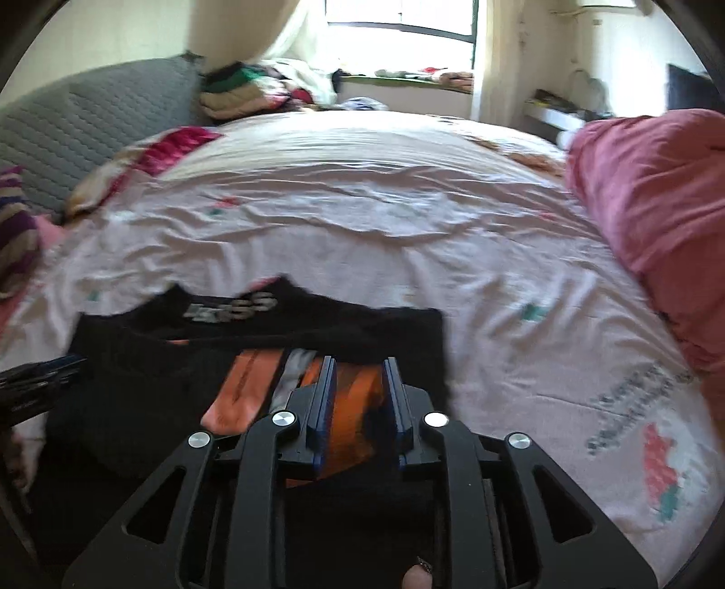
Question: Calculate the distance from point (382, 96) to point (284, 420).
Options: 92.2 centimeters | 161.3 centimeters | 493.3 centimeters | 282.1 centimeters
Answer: 282.1 centimeters

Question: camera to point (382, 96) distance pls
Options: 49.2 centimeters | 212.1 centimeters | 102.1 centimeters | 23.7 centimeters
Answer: 212.1 centimeters

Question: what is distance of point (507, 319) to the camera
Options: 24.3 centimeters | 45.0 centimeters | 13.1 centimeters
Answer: 24.3 centimeters

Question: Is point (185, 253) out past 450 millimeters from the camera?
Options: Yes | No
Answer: No

